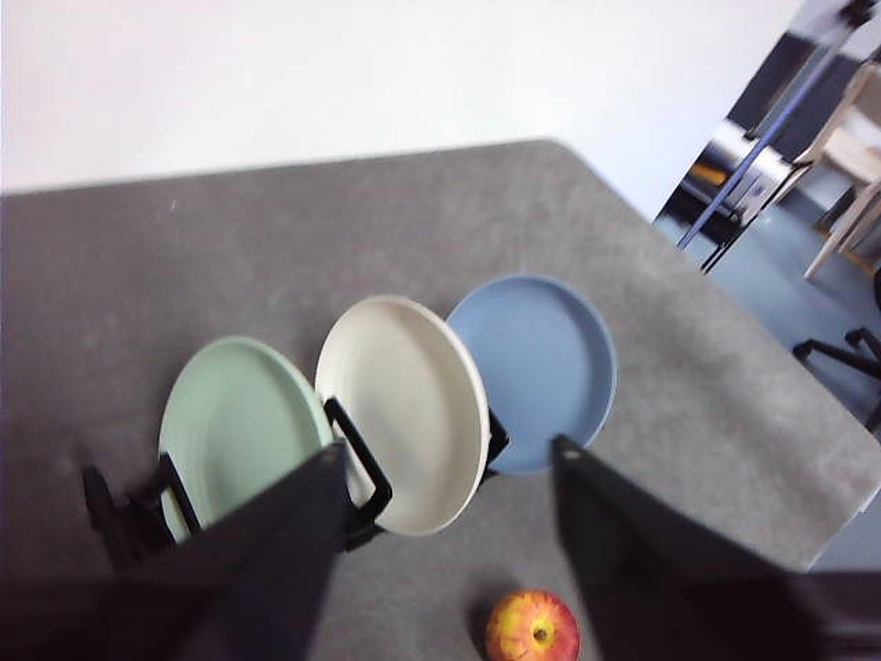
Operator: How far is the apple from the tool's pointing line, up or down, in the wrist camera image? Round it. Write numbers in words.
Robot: down by thirty-one centimetres
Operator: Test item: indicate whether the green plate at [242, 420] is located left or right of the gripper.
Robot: left
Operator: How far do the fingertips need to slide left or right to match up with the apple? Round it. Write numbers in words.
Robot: right by six centimetres
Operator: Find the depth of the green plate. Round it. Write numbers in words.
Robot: forty-seven centimetres
